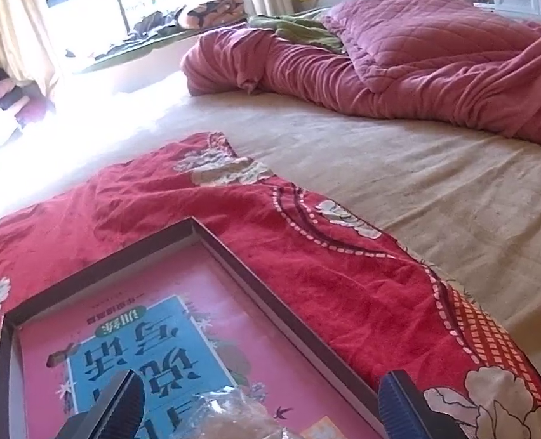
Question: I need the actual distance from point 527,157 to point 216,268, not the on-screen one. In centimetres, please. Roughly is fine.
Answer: ~40 centimetres.

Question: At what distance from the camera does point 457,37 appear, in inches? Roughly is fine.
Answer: ~23 inches.

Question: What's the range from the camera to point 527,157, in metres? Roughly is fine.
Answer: ~0.41 metres.

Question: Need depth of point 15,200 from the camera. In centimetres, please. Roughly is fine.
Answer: ~77 centimetres.

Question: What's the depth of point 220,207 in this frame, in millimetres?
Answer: ~437 millimetres.

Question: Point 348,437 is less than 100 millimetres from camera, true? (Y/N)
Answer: N.

